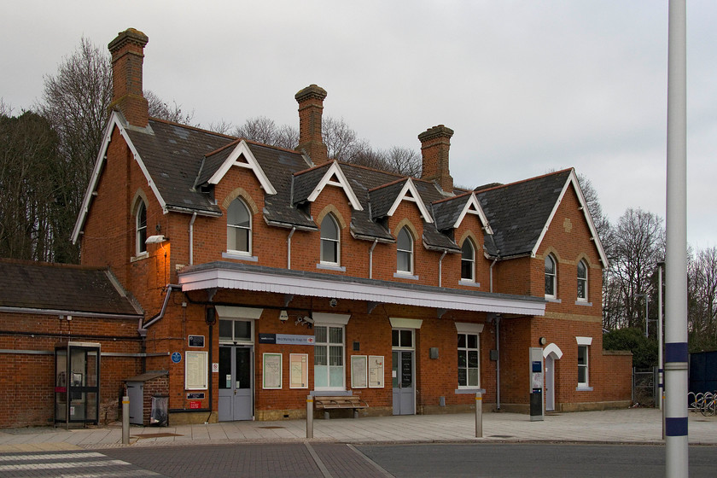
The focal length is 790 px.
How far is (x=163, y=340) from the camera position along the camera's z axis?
21.3 meters

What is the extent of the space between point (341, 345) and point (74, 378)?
8.35 m

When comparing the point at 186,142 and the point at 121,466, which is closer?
the point at 121,466

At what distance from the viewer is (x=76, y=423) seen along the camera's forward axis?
19.9 m

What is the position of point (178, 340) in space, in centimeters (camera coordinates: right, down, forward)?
(-486, 274, 2127)

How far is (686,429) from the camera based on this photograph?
298 inches

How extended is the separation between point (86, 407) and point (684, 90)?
672 inches

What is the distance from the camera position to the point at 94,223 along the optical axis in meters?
26.1

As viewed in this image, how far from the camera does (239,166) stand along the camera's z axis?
77.2 ft

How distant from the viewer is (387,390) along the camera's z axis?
26031 millimetres

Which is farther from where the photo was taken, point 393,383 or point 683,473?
point 393,383

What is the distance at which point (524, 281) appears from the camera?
29.5m

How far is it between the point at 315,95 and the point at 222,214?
28.0ft

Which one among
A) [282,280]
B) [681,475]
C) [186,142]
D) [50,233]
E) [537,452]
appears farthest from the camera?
[50,233]

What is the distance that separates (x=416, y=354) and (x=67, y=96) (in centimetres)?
2226

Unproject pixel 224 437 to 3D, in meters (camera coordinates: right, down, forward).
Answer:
(-3.06, 4.55, 18.03)

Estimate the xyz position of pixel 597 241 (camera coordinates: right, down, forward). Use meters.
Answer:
(9.80, 0.09, 32.31)

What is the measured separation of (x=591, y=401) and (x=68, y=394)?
20111 millimetres

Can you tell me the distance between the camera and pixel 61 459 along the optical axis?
13812 millimetres

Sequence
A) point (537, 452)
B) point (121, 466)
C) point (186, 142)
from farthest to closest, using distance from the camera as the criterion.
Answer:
1. point (186, 142)
2. point (537, 452)
3. point (121, 466)

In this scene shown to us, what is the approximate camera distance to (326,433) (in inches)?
750

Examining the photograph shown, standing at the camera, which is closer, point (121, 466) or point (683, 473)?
point (683, 473)

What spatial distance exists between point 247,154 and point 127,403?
370 inches
